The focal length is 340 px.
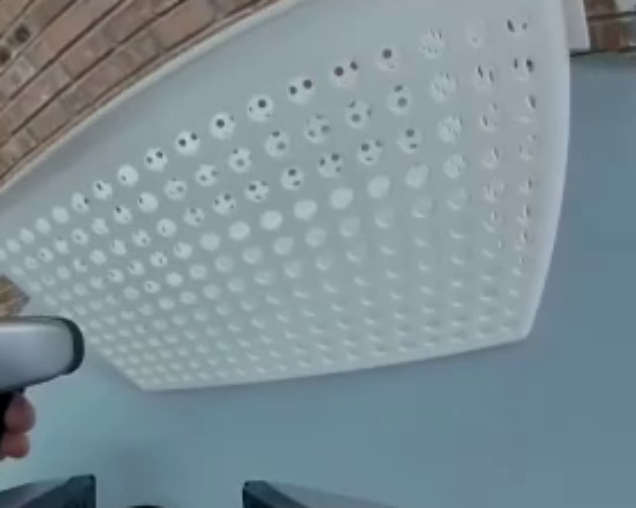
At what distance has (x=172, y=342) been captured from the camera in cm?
21.5

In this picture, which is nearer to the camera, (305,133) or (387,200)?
(305,133)

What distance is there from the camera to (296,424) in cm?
23.0

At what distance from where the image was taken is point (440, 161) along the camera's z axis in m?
0.148

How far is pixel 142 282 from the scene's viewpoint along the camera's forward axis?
0.578 ft

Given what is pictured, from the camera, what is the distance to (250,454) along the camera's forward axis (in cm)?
22.3

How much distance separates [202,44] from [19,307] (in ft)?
4.480

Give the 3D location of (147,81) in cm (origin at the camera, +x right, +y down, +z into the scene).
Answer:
(-5.5, -6.5, 11.0)

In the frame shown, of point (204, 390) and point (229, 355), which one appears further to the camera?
point (204, 390)

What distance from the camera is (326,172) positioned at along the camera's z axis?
147 mm

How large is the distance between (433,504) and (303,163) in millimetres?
196

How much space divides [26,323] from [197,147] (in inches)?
3.81

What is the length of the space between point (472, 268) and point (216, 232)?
0.422 ft

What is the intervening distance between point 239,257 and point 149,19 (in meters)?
0.591

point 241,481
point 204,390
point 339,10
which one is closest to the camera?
point 339,10

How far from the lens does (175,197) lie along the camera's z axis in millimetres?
145

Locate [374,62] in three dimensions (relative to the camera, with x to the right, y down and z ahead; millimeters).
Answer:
(22, -64, 122)

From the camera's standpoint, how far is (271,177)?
14.6 cm

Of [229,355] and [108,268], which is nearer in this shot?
[108,268]

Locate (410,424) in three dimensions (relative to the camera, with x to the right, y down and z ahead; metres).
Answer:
(0.064, 0.102, 0.214)

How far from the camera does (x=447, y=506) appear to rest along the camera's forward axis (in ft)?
0.590

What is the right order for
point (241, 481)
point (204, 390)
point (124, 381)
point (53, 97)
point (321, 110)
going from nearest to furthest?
point (321, 110)
point (241, 481)
point (204, 390)
point (124, 381)
point (53, 97)

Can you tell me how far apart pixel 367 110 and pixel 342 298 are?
0.322ft
